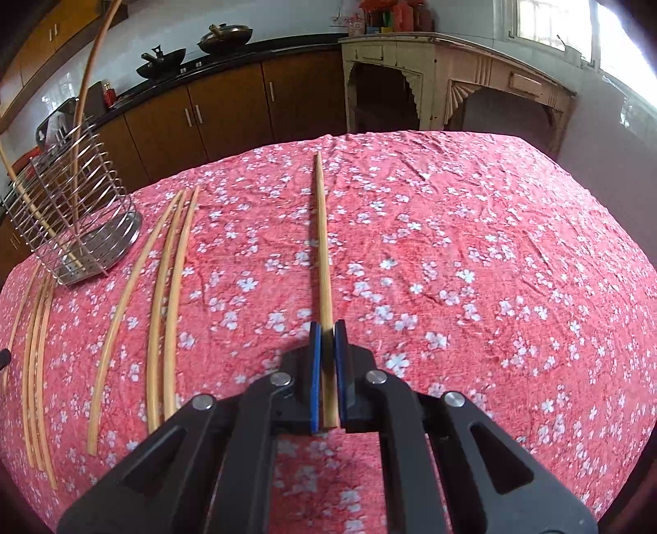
Depth-wise, the single chopstick at 322,246 or the surface at 370,366: which comes first? Format: JSON
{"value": "surface at 370,366"}
Find the depth of the surface at 196,102. Answer in inches. No need to be exact. Format: JSON
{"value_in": 35}
distance from camera to the surface at 441,113, in inches? No need to be exact. Format: JSON
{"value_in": 20}
